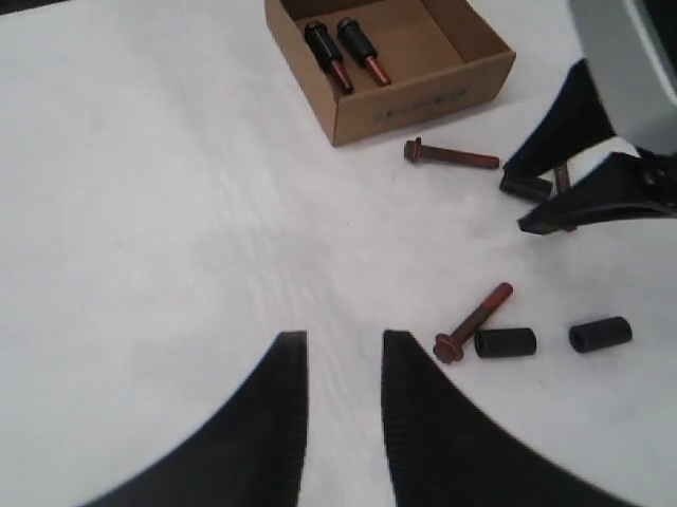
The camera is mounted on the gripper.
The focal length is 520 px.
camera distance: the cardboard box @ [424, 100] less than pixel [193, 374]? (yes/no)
No.
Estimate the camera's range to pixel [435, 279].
35.3 centimetres.
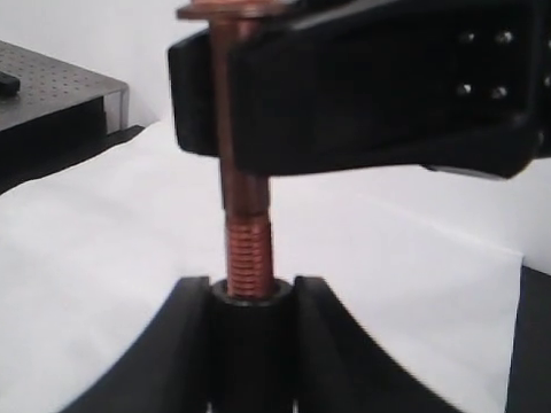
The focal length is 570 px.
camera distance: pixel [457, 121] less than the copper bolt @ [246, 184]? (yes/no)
No.
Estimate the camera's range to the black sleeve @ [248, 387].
10.9 centimetres.
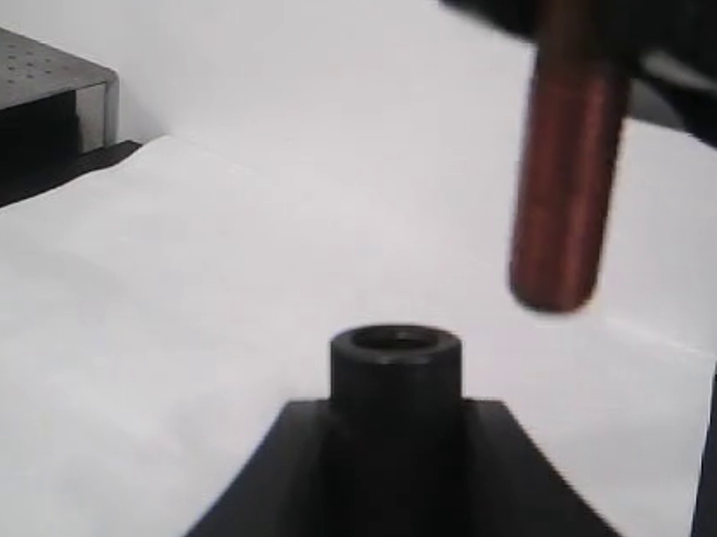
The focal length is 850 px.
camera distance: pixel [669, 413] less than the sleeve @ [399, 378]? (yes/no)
No.
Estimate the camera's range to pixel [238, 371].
59.8 centimetres.
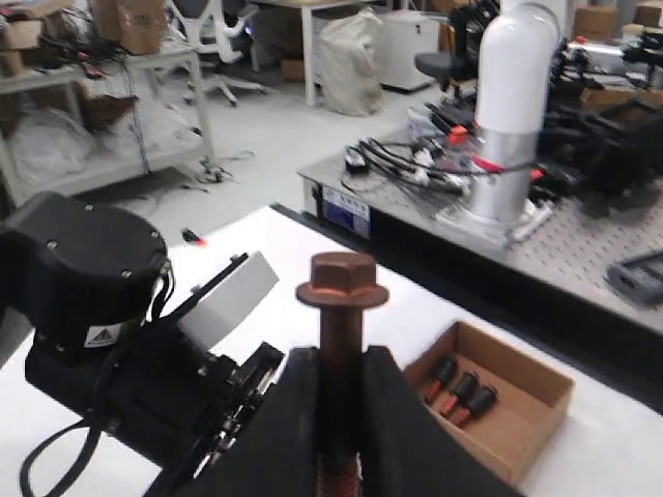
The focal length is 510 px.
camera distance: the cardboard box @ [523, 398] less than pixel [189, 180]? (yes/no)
Yes.
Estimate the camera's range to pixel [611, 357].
65.7 centimetres.
